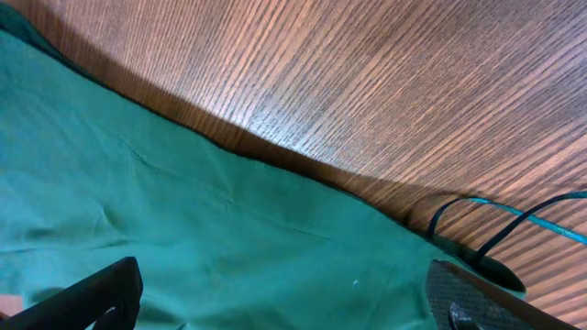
(1) Tell me the gap between the fingertips and the green fabric at (268, 253). In cm, please. Format: JSON
Solution: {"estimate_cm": 12}
